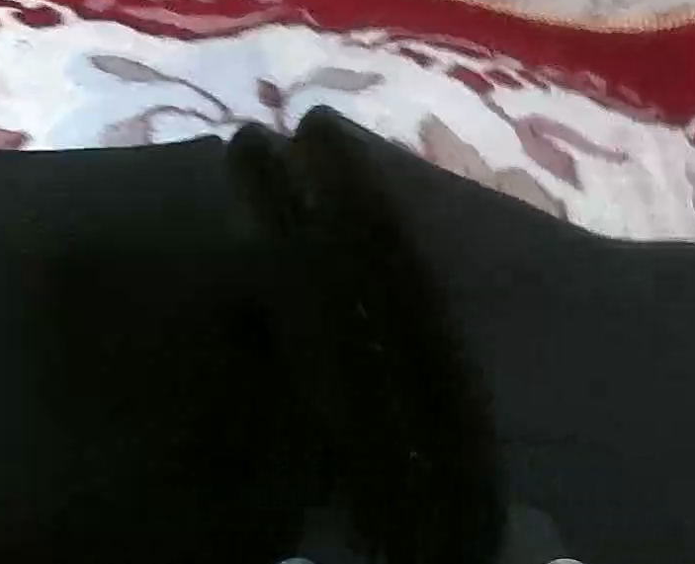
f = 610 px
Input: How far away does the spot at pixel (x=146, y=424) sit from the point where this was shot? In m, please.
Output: It's roughly 0.109 m from the lens.
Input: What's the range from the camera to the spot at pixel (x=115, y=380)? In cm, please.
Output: Depth: 11.1 cm.
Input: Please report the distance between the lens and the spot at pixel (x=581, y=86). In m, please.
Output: Somewhere near 0.365 m.
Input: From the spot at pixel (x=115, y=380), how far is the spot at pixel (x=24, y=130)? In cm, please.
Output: I'd say 11.7 cm.
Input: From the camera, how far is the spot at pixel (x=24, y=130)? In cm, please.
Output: It's roughly 18.0 cm from the lens.
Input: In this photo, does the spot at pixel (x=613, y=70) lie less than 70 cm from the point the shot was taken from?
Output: yes
